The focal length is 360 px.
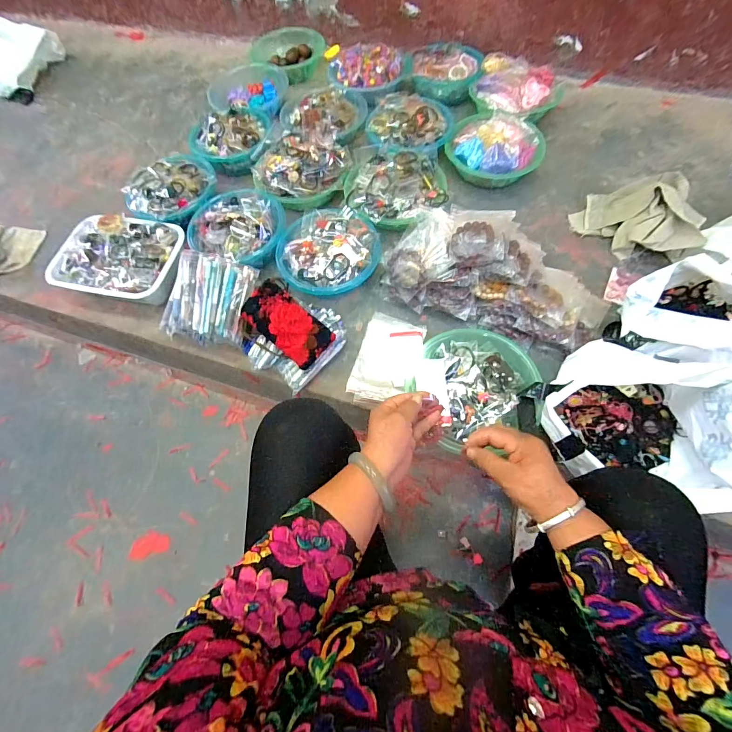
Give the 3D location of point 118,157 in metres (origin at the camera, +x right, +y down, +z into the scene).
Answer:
(-0.749, -0.629, 1.099)

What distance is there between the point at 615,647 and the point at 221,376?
899 millimetres

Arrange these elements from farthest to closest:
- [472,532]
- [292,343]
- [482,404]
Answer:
1. [472,532]
2. [292,343]
3. [482,404]

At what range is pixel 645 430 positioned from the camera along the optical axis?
2.063 feet

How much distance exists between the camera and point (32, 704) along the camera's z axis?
0.729 m

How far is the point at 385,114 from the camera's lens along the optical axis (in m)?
0.963

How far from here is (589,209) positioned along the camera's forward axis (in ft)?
2.917

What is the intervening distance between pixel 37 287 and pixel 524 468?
115.6cm

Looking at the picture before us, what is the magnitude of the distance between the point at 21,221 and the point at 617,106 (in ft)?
5.676

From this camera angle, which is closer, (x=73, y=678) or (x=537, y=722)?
(x=537, y=722)

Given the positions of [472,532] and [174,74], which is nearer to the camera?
[472,532]

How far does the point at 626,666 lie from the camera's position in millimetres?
292

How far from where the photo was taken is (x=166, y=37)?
4.609 feet

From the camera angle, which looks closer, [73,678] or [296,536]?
[296,536]

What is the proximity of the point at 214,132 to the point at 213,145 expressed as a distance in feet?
0.145

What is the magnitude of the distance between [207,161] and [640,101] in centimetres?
125.3

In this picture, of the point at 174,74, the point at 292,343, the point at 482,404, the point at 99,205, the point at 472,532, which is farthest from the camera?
the point at 174,74

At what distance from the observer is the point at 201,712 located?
207 mm

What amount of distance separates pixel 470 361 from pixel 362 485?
393 mm

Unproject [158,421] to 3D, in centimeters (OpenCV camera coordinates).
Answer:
(-54.2, 14.4, 95.1)

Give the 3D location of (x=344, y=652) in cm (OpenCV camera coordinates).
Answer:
(-1.4, 18.9, 24.0)

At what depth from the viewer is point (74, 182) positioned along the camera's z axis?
3.478 feet

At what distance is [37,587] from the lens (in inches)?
32.42
